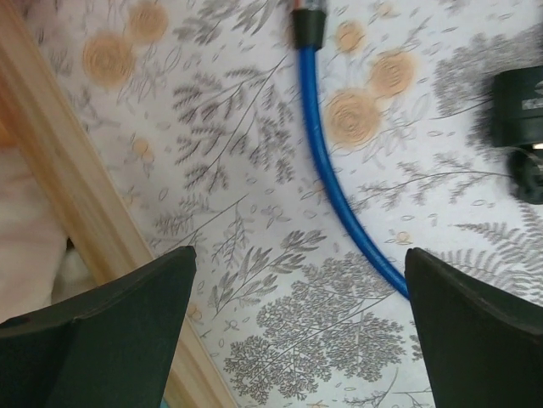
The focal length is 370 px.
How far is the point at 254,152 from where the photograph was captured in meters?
0.269

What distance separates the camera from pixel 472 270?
255 millimetres

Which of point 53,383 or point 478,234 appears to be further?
point 478,234

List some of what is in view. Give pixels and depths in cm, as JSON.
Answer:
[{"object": "key", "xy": [535, 172], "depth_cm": 21.9}, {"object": "lock", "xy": [540, 105], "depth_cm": 20.9}]

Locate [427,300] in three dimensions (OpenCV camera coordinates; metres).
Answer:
(0.053, 0.033, 0.119)

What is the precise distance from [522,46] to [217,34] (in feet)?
0.686

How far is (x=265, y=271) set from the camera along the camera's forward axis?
28.1 cm

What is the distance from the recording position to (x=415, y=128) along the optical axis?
249 millimetres

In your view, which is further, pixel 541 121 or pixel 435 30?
pixel 435 30

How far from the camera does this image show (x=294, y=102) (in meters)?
0.260

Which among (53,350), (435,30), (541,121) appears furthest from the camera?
(435,30)

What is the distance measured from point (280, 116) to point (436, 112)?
110 mm

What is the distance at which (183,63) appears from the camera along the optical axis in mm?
269

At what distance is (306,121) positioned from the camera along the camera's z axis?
25.3cm

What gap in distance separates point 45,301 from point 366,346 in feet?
0.720

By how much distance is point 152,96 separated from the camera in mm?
276

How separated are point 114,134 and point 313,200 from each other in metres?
0.157

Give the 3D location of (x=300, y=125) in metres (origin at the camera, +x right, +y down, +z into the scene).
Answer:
(0.021, -0.056, 0.261)
